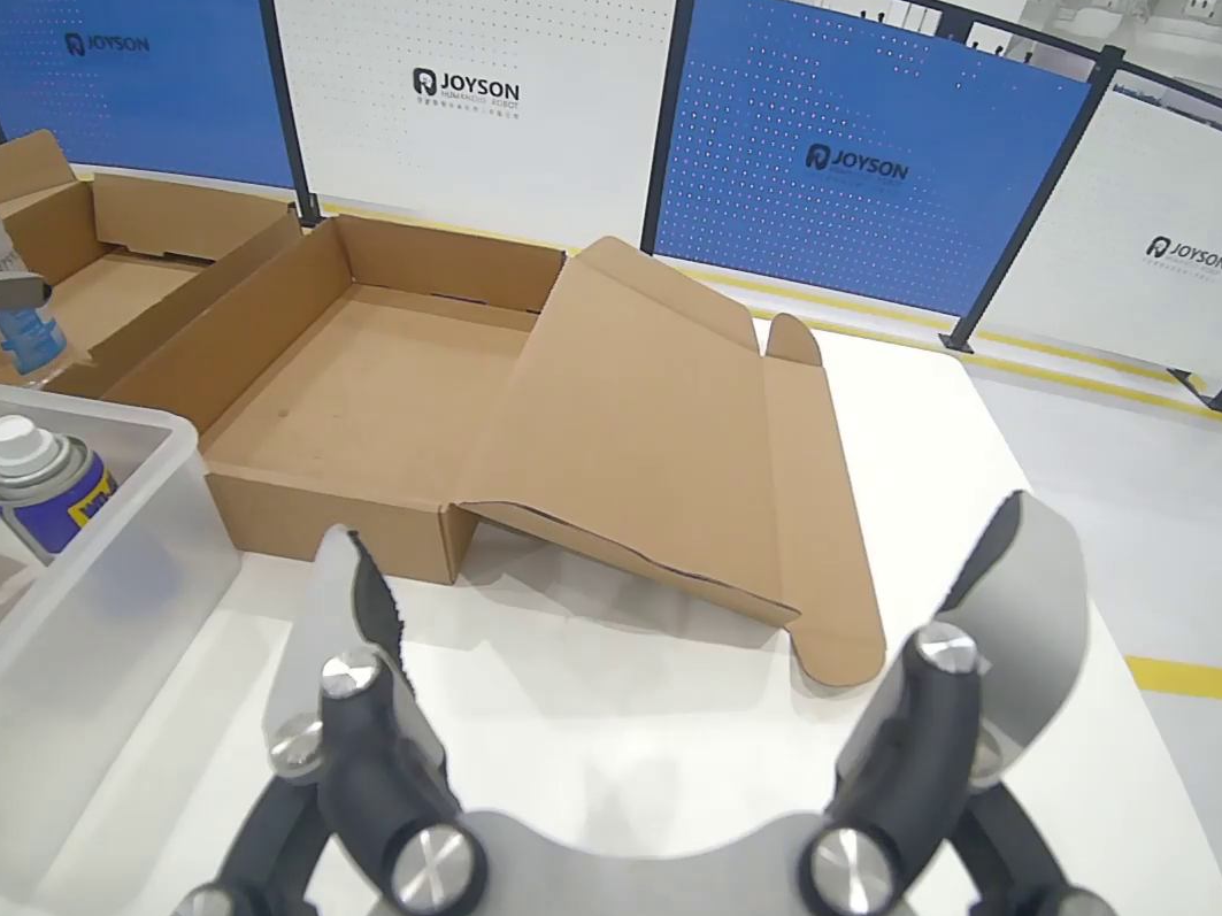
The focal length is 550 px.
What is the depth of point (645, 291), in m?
0.503
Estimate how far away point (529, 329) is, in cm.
50.9
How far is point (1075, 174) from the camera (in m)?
1.960
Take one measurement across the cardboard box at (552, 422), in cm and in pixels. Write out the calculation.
Physical span ≈ 48.0 cm
Opposite edges: (177, 335), (849, 491)
Span in pixels = √((849 − 177)² + (491 − 335)²) = 690 px
